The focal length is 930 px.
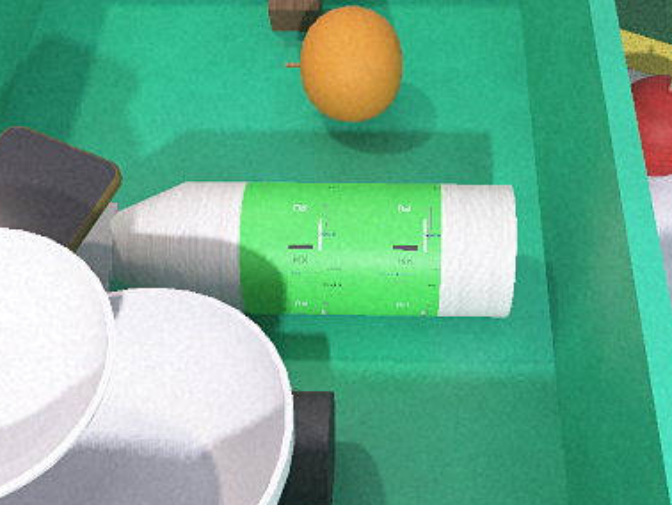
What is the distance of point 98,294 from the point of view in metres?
0.39

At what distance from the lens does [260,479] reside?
0.40 meters

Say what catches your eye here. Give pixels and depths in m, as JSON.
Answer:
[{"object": "block", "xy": [294, 0], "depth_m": 0.714}, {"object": "sponge", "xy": [669, 4], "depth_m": 0.685}, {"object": "bottle", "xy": [326, 248], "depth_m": 0.509}]

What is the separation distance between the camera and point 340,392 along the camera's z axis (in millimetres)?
529

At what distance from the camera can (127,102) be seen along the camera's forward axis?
2.270 ft

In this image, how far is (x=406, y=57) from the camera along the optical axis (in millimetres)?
711

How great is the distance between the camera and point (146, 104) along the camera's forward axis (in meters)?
0.69

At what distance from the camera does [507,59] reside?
70.5 cm

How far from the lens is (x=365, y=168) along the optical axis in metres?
0.64
